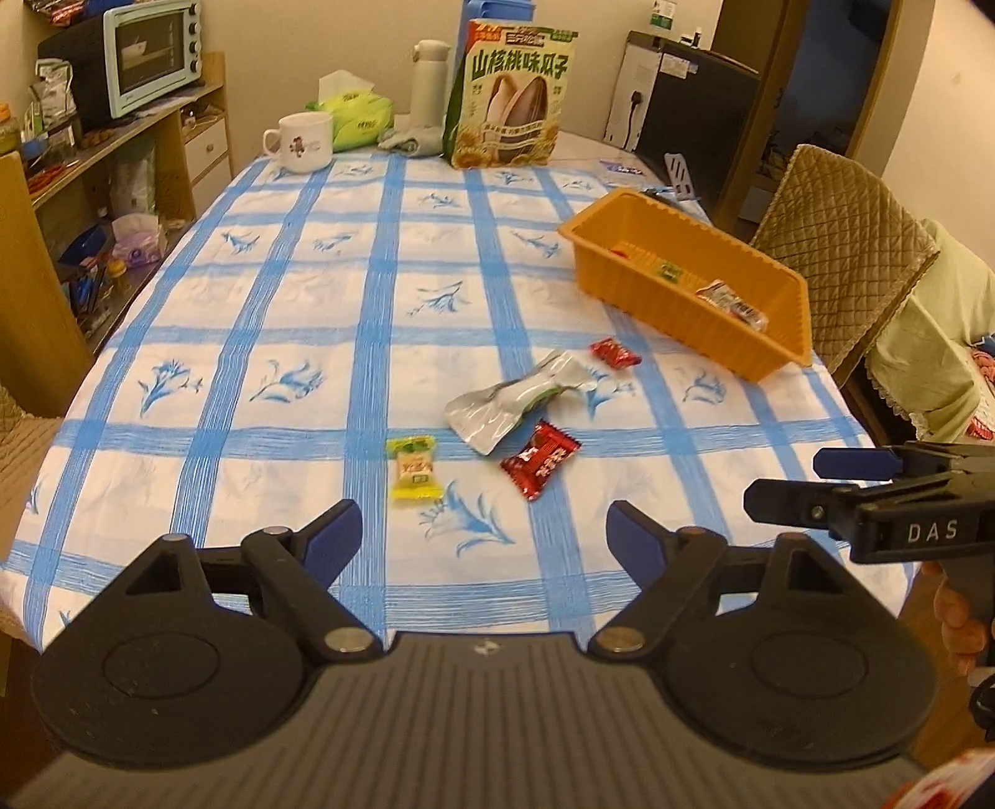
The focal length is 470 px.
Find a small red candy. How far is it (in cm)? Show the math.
Position in the image: (615, 353)
Edges: (595, 342), (631, 366)
Size in pixels = sqrt((631 - 595)^2 + (366 - 342)^2) = 43 px
Physical size ≈ 3.8 cm
Distance from the camera = focal length * physical size / size in pixels = 470 * 3.8 / 43 = 41.5 cm
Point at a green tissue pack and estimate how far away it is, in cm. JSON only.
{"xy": [357, 118], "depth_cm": 66.9}
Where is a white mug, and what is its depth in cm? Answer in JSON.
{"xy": [301, 142], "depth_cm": 57.0}
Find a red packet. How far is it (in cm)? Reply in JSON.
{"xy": [539, 457], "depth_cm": 30.4}
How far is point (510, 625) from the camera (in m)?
0.24
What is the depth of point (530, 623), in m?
0.24
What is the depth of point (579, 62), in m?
1.11
